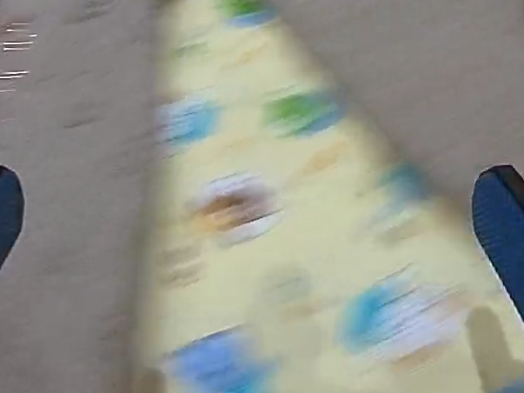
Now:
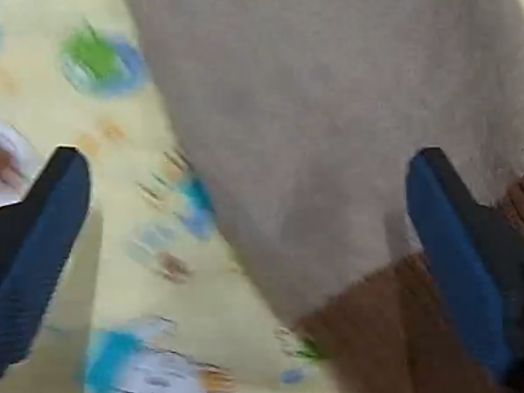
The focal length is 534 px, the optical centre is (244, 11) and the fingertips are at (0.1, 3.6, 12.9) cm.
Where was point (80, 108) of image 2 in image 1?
[294, 147]
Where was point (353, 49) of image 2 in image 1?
[480, 51]
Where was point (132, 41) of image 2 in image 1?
[322, 90]
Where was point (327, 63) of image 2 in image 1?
[466, 65]
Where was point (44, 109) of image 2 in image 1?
[264, 157]
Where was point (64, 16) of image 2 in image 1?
[262, 87]
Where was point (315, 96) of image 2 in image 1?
[466, 89]
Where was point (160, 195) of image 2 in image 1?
[375, 188]
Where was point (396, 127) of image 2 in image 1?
out of view
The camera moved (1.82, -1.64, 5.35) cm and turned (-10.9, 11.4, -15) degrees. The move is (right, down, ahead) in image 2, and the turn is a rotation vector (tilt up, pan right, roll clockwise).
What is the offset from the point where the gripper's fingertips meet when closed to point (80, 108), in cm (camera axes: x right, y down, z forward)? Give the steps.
Match in image 1: (294, 147)
Lens distortion: too large to triangulate
Depth by eye: about 14.9 cm
Right of the camera: about -4.8 cm
Down from the camera: about 2.8 cm
Offset = (right, down, depth) - fingertips = (-4.8, 2.8, 14.9) - (0.1, 3.6, 12.9) = (-4.9, -0.8, 2.0) cm
If I closed now, would that point be between the fingertips? no
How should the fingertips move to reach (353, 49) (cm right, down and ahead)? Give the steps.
Match in image 1: (480, 51)
Lens distortion: too large to triangulate
Depth by eye: about 15.5 cm
Right of the camera = (x - centre x) * depth / focal length = (353 - 244) * 15.5 / 534 = 3.2 cm
Down from the camera = (y - centre y) * depth / focal length = (49 - 11) * 15.5 / 534 = 1.1 cm
Offset = (right, down, depth) - fingertips = (3.2, 1.1, 15.5) - (0.1, 3.6, 12.9) = (3.1, -2.5, 2.6) cm
If I closed now, would that point be between the fingertips? no
